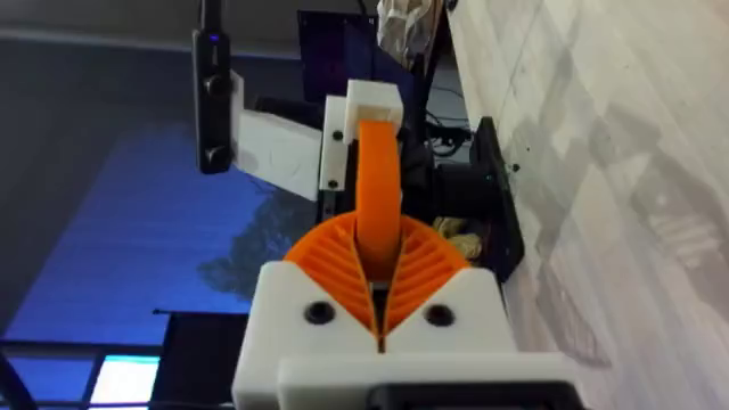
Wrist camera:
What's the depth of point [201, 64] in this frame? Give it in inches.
13.2 in.
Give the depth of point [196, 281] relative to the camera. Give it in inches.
98.9 in.
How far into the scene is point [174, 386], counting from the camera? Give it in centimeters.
200.5 cm.
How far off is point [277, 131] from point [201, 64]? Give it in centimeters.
8.1 cm.
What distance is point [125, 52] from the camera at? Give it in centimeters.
336.9 cm.
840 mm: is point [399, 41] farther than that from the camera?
Yes.
